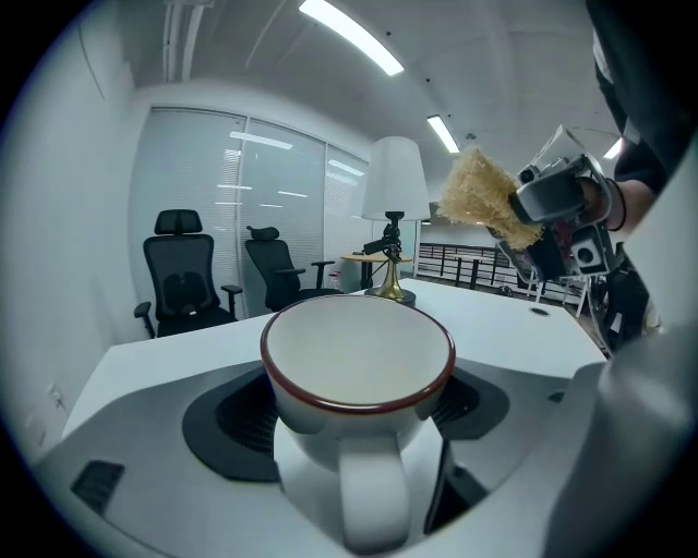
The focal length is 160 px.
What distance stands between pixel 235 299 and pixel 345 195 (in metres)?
2.06

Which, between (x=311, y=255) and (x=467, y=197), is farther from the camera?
(x=311, y=255)

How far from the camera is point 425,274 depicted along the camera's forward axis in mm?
4623

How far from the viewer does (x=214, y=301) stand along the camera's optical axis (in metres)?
1.05

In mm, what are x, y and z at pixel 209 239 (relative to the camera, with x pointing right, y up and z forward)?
(-1105, 298, 1039)

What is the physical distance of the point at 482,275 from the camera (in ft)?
11.14

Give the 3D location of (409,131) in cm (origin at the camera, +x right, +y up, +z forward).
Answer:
(125.2, 314.8, 274.1)

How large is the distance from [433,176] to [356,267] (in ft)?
11.41

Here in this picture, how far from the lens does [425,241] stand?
17.159 feet

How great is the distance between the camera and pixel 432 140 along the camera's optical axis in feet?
9.35

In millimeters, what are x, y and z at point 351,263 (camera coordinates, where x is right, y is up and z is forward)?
(7, 228, 2658)

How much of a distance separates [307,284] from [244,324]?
193.4 cm

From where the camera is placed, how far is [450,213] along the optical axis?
0.11 metres

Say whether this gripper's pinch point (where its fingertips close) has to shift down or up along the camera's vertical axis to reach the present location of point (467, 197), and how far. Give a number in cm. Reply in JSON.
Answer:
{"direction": "up", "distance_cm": 10.8}

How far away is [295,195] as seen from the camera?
184.0 cm

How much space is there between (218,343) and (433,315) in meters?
0.41

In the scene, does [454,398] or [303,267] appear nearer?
[454,398]

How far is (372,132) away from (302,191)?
201.8 cm

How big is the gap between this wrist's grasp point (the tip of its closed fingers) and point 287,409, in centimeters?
6.4

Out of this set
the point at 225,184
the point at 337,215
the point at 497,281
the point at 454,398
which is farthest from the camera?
the point at 497,281

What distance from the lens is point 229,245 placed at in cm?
146.0

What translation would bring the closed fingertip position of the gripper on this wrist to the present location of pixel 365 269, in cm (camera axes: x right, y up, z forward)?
(18.6, 15.2, 205.8)

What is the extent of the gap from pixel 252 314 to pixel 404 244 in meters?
3.46

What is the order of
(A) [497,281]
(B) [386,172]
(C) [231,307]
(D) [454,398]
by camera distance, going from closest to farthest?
(D) [454,398], (B) [386,172], (C) [231,307], (A) [497,281]

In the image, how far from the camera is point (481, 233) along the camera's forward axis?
3.87 m

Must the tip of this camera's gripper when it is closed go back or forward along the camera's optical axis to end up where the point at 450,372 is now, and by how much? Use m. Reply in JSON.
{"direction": "back", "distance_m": 0.051}

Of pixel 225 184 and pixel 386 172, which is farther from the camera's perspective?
pixel 225 184
